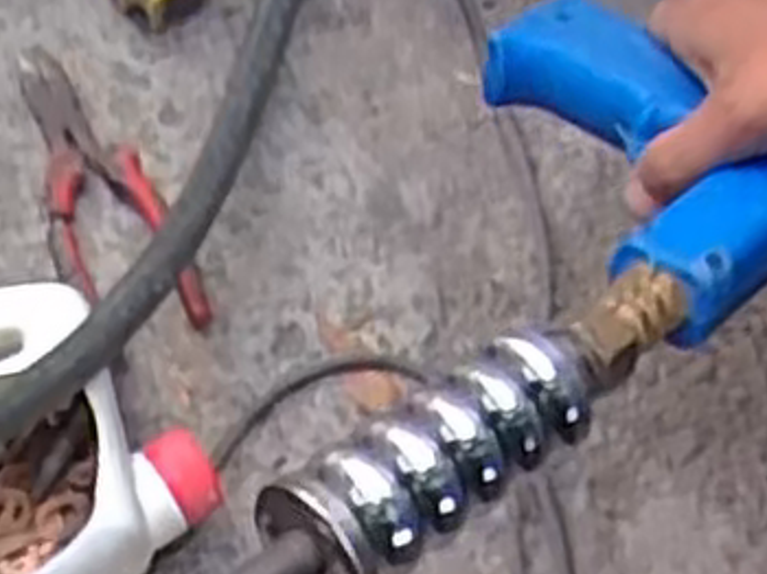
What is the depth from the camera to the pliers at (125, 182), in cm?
77.9
